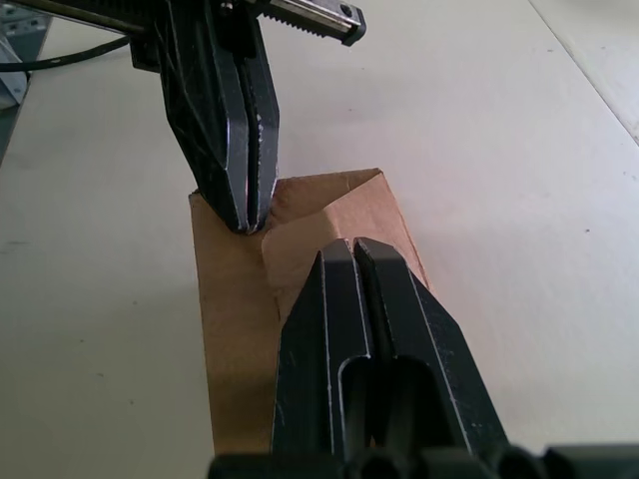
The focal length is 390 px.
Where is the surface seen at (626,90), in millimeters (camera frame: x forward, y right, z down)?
(273, 220, -104)

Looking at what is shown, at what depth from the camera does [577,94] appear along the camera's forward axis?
267 millimetres

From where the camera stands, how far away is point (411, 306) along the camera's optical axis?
6.8 centimetres

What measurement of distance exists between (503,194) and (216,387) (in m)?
0.183

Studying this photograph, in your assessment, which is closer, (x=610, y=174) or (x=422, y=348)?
(x=422, y=348)

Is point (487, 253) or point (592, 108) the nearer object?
point (487, 253)

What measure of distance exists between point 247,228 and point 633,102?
0.988ft

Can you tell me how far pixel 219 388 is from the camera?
99 mm

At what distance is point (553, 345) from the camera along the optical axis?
0.167m

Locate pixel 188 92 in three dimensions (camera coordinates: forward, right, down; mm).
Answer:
(107, -35, -40)

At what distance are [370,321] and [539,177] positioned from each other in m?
0.200

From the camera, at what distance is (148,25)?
0.114 metres

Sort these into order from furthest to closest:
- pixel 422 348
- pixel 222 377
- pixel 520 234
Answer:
pixel 520 234
pixel 222 377
pixel 422 348

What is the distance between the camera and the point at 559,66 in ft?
0.928

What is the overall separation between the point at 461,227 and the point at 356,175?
9.4 centimetres

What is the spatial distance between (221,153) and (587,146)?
9.42 inches

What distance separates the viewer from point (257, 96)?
0.117 m

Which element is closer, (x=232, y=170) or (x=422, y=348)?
(x=422, y=348)

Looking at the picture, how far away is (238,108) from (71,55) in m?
0.210

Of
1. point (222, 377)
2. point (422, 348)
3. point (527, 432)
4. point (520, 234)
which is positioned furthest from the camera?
point (520, 234)

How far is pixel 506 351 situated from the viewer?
16.4 centimetres

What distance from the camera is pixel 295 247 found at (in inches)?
4.45

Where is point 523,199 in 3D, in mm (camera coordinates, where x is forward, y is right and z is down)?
(212, 113, -21)
